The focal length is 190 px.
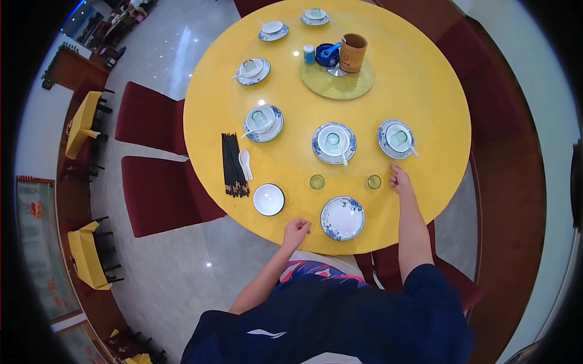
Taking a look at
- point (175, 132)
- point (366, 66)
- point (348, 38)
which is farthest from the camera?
point (175, 132)

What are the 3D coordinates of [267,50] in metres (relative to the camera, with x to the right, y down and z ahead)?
(-0.170, -0.675, 0.730)

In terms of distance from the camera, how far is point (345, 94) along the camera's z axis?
0.678 m

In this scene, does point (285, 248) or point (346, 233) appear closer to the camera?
point (285, 248)

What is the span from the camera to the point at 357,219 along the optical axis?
0.666m

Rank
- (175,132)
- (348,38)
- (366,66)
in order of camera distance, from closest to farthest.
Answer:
(348,38), (366,66), (175,132)

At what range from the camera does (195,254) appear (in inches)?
60.26

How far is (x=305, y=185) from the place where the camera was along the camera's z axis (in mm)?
708

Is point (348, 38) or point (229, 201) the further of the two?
point (229, 201)

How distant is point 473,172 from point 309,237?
1.912 m

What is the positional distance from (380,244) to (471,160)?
1625 mm

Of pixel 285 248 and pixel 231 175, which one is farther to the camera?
pixel 231 175

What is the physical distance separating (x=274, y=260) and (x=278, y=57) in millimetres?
854

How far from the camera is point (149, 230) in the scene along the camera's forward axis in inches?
25.72

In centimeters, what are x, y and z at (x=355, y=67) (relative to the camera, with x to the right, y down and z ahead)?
(23.1, -50.6, 65.1)

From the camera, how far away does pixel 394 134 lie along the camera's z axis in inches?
24.85

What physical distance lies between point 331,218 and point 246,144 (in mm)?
446

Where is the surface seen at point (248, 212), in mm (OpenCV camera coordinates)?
(-213, 105, 726)

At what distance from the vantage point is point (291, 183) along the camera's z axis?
2.346 ft

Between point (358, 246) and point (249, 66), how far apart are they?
2.922ft

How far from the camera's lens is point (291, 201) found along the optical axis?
2.329ft

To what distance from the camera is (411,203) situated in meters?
0.497

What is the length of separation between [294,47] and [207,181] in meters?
0.757
